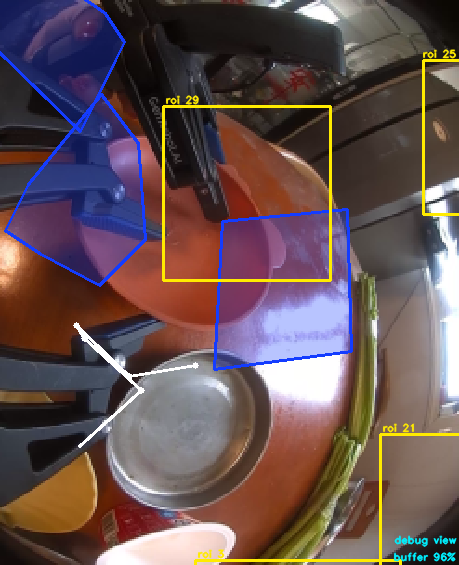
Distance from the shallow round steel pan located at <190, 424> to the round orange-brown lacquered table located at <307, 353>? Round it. Approximately 7 inches.
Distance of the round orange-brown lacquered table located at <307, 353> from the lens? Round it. Approximately 10 inches.
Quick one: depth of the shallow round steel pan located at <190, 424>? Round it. Approximately 5 inches.
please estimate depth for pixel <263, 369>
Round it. Approximately 8 inches.
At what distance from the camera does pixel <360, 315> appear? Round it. Approximately 16 inches.
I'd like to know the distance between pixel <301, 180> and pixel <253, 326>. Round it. Approximately 12 inches.
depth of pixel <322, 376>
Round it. Approximately 10 inches.
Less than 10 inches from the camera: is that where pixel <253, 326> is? Yes.
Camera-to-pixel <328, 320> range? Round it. Approximately 12 inches.
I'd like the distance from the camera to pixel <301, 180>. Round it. Approximately 14 inches.
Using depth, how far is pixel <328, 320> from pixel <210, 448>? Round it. Approximately 10 inches.
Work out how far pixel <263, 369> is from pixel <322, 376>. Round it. Approximately 5 inches.
